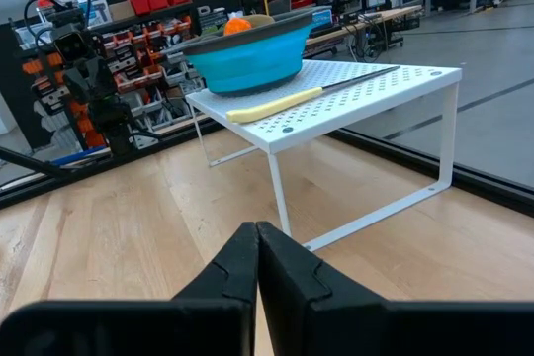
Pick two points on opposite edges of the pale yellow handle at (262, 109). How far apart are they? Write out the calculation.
Physical size ≈ 10.5 cm
Endpoints: (228, 119), (319, 94)
Size in the image = √((319 - 228)² + (119 - 94)²) = 94 px
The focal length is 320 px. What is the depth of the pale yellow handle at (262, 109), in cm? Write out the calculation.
Distance = focal length × physical size / size in the image = 320 × 10.5 / 94 = 35.7 cm
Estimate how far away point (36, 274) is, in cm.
43.4
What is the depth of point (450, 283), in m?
0.267
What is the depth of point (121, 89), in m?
2.251
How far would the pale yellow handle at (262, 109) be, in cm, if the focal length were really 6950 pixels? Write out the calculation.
Distance = focal length × physical size / size in the image = 6950 × 10.5 / 94 = 776.3 cm
